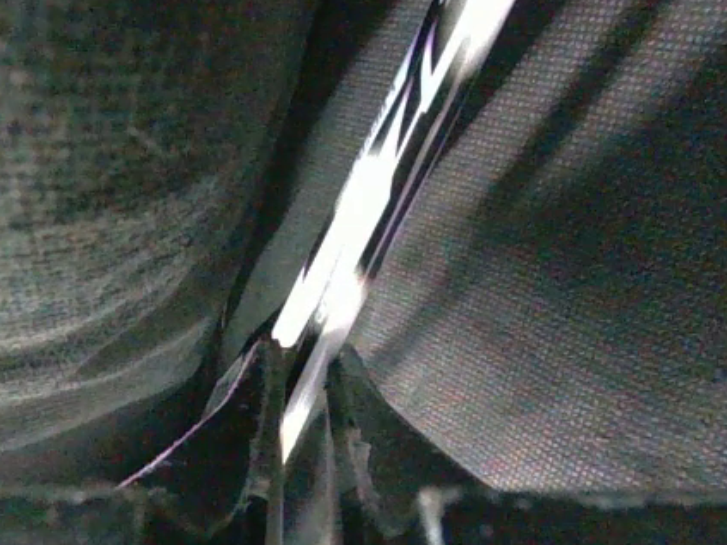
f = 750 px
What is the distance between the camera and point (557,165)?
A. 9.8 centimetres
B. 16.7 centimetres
B.
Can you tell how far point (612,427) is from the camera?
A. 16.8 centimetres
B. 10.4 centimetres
A.
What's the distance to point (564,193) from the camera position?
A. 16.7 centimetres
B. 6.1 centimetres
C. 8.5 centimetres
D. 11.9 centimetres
A.
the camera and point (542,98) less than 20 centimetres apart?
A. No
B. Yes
B.
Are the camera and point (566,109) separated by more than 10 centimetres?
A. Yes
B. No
A.
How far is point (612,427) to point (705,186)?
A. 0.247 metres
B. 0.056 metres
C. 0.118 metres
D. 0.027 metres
B.
